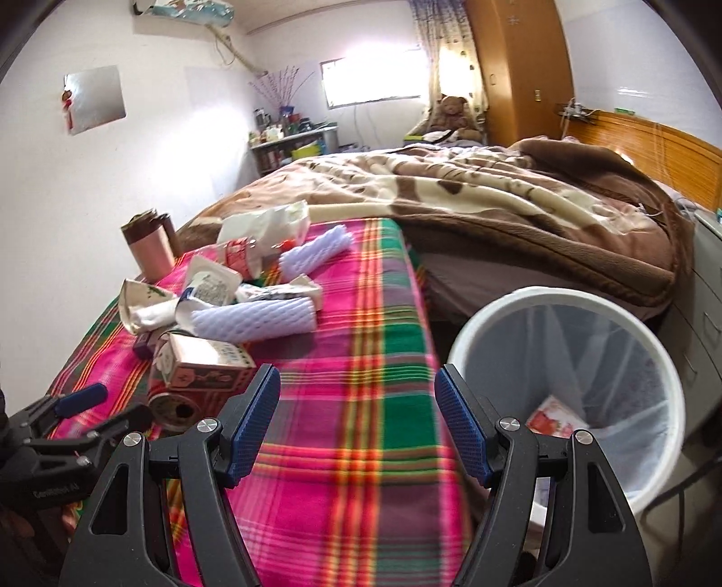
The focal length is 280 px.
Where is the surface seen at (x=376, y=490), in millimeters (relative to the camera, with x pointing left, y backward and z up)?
(-13, -137, -112)

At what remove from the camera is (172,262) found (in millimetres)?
477

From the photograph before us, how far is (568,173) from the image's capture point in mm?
739

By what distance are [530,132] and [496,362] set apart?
77.27 inches

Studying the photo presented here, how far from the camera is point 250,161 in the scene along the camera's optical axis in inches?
84.16

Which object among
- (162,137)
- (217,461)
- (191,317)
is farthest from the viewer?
(162,137)

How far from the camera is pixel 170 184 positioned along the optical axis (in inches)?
52.21

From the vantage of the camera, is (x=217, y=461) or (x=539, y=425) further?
(x=539, y=425)

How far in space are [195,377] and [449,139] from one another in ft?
7.951

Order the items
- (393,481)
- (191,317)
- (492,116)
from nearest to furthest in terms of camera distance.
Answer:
(393,481) < (191,317) < (492,116)

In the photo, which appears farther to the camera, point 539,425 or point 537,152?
point 537,152

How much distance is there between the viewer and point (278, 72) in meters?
1.973

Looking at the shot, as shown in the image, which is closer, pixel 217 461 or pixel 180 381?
pixel 217 461

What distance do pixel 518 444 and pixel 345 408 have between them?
14.4 centimetres

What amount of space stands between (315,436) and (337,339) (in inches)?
3.76

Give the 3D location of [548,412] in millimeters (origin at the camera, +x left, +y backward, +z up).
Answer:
(-225, -245, -129)

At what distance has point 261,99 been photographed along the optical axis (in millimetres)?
2116

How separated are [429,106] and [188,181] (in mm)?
2020

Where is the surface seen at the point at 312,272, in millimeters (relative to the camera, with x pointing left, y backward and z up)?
(52, -349, 36)

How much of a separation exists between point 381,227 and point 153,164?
156.5 centimetres

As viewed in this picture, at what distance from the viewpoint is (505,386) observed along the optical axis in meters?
0.257

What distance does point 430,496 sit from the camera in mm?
127

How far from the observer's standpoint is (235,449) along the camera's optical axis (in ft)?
0.225
